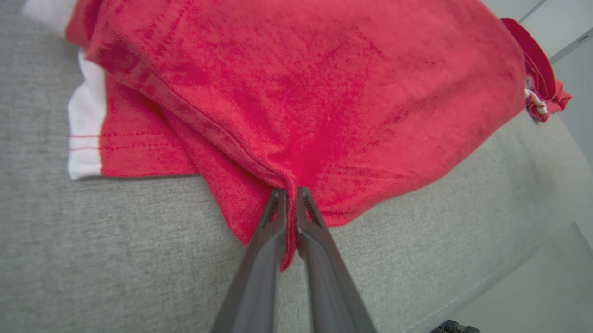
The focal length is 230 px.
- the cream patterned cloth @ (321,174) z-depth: not visible
- distance from the red cloth @ (315,92) to the surface at (71,268): 134mm
- the surface at (204,289) camera range: 102mm
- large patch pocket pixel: not found
